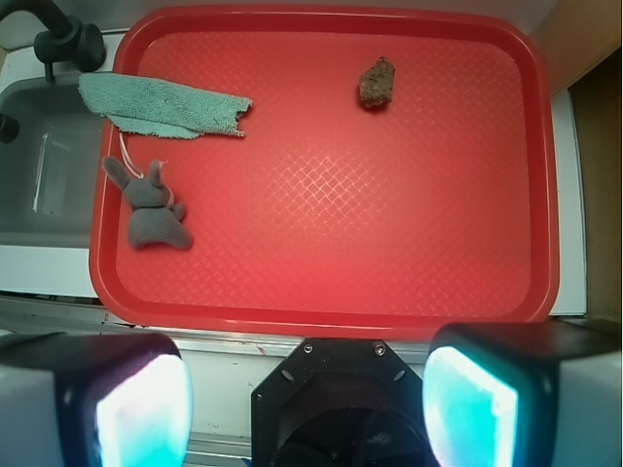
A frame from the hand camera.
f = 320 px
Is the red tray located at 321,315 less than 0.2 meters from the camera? No
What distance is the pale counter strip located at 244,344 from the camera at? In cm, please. 28.2
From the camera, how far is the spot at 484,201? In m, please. 0.281
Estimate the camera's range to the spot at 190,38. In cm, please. 31.0
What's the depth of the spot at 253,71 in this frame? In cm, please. 30.4
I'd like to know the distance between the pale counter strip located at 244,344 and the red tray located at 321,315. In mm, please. 73
